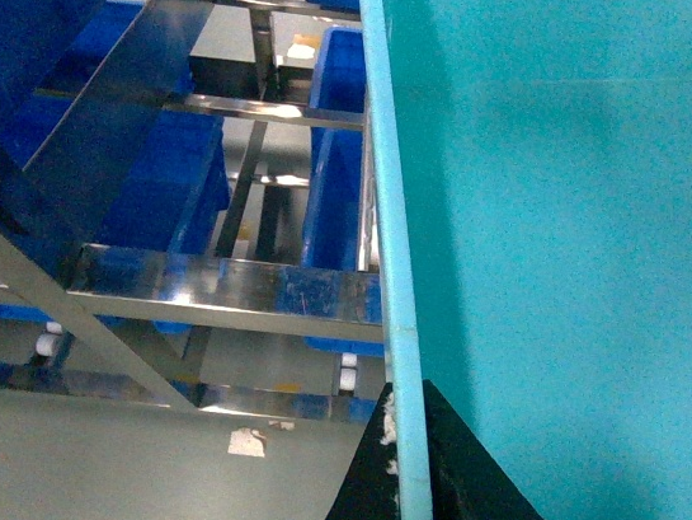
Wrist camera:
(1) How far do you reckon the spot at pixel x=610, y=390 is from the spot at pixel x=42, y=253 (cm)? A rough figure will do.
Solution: About 30 centimetres
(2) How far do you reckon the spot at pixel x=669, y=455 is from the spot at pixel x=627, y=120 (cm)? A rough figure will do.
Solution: About 12 centimetres
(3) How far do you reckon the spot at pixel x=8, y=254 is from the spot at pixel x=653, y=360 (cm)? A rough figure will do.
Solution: About 32 centimetres
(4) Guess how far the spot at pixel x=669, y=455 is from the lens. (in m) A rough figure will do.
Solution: About 0.16 metres
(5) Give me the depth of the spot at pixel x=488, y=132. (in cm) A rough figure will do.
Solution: About 20 centimetres
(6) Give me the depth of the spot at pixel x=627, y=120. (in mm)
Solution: About 199 millimetres
